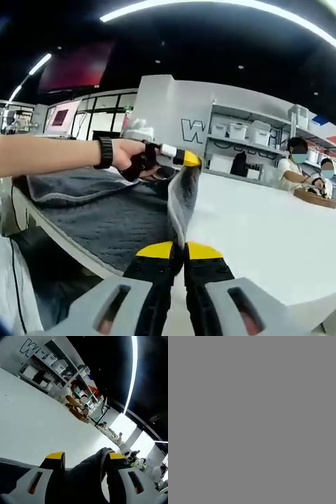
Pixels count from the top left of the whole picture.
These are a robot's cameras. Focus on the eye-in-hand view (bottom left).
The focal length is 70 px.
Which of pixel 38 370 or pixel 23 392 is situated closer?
pixel 23 392

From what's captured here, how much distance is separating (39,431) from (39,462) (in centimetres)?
11.2

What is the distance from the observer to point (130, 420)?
16.114 feet

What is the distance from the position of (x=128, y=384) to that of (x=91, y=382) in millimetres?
2028

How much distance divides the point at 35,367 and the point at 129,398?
3.73 meters

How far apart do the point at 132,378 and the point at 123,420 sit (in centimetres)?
401.9

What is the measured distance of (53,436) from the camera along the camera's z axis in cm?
24.4

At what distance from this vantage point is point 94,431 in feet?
3.35

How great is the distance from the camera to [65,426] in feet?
1.41

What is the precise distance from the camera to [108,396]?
4471mm

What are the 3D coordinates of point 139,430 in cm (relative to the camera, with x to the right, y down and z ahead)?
(431.1, 77.9, 458.9)

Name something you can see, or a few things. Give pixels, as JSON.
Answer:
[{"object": "dark grey towel", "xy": [83, 479]}]

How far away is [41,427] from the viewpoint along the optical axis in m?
0.23

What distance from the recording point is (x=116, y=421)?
201.58 inches

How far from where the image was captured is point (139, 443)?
14.097 feet

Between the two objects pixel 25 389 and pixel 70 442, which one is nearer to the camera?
pixel 70 442

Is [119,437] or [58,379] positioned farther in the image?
[119,437]

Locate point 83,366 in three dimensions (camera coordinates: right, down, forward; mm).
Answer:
(-8, -1987, 2242)
